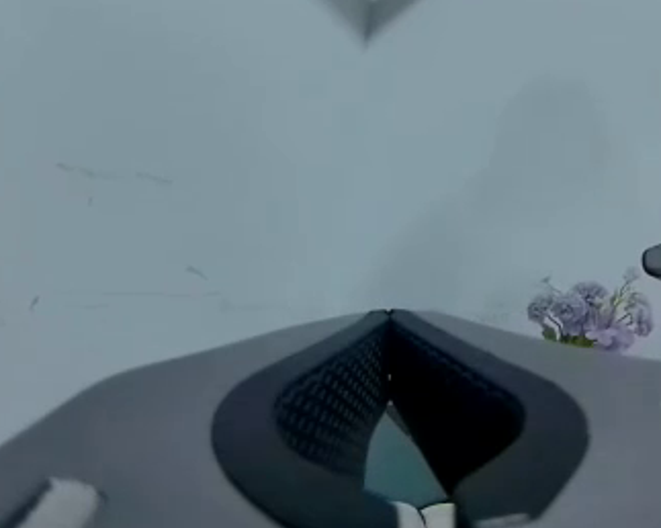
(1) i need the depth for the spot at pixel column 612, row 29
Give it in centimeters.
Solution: Its depth is about 37.1 cm.
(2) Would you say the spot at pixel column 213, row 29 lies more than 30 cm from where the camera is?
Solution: Yes
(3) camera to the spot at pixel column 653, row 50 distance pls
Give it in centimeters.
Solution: That's 32.7 cm.
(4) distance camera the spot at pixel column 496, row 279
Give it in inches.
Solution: Around 24.2 in.
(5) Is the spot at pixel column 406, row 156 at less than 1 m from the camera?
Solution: Yes
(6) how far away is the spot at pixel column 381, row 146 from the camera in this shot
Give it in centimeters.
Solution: Close to 75.8 cm.
